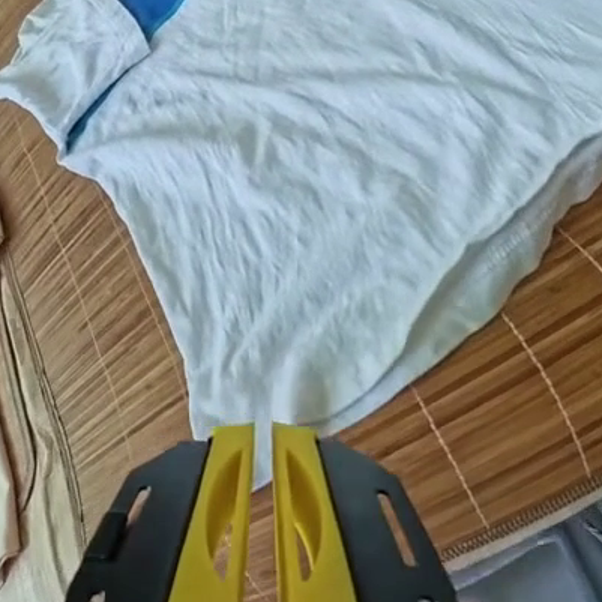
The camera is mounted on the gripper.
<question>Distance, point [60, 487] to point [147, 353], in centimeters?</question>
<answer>Close to 15.3 centimeters.</answer>
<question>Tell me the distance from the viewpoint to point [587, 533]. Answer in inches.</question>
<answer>About 16.2 inches.</answer>
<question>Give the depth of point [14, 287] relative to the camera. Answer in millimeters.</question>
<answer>Close to 407 millimeters.</answer>
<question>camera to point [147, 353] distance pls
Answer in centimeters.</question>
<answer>I'd say 31.4 centimeters.</answer>
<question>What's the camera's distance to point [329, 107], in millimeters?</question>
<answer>305 millimeters or so.</answer>
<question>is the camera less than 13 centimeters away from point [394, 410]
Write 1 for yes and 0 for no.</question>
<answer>0</answer>
